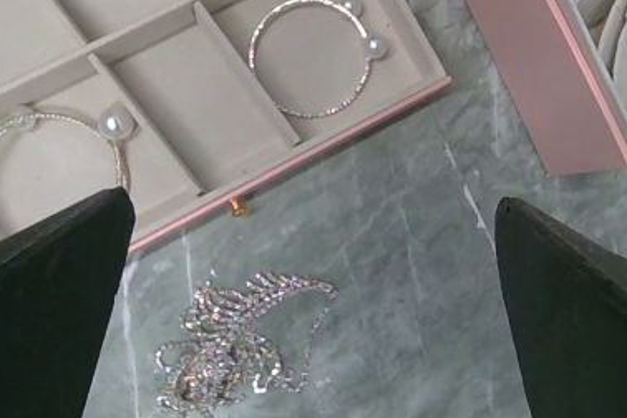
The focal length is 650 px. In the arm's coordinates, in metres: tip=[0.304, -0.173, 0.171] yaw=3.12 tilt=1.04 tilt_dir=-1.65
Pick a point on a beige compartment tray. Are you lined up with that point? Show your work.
Beige compartment tray: pixel (131, 29)
Going straight down, the gripper lands at: (292, 223)
Error right in the image ≈ -0.073 m
Error up in the image ≈ 0.081 m
Image right, in the arm's axes = (cos(yaw), sin(yaw)) = (cos(3.12), sin(3.12)) = (-1.000, 0.022)
Image up, in the arm's axes = (-sin(yaw), cos(yaw)) = (-0.022, -1.000)
Move = error right × image right + error up × image up = -0.073 × (-1.000, 0.022) + 0.081 × (-0.022, -1.000) = (0.071, -0.083) m
Target = tip + move = (0.304, -0.173) + (0.071, -0.083) = (0.375, -0.256) m
Length of the move = √(0.071² + (-0.083)²) = 0.109 m
Lined up (within 0.02 m)? 0.109 ≥ 0.02, so no
